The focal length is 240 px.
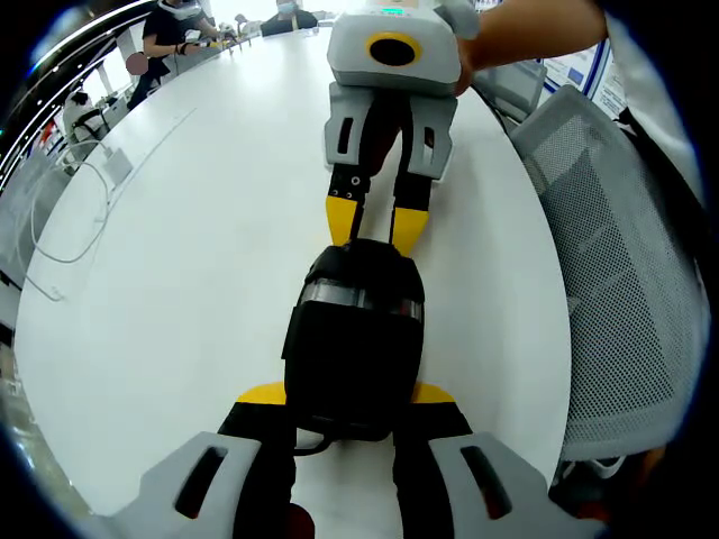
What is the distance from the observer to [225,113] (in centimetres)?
29.6

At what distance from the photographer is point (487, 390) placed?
0.144m

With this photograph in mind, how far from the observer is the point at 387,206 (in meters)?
0.201

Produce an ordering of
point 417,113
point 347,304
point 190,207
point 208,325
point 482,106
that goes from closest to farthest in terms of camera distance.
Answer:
point 347,304, point 417,113, point 208,325, point 190,207, point 482,106

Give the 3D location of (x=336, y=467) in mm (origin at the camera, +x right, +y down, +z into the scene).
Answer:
(-11, 121, 112)

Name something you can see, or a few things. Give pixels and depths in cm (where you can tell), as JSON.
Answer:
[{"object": "case", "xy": [355, 348], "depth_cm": 6.2}, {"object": "mesh chair", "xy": [629, 258]}]

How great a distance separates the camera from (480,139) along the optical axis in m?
0.264

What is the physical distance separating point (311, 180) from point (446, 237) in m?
0.138

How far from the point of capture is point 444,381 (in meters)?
0.149

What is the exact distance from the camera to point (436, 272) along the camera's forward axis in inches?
7.16

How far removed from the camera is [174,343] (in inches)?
5.91

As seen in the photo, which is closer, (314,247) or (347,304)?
(347,304)

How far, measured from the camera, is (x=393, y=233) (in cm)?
15.1

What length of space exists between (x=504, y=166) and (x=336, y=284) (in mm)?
302

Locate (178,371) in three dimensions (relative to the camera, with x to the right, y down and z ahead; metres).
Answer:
(-0.142, 0.079, 0.141)

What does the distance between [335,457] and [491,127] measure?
46.0 centimetres

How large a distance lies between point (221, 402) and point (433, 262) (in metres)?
0.197

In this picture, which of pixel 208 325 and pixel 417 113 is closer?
pixel 417 113
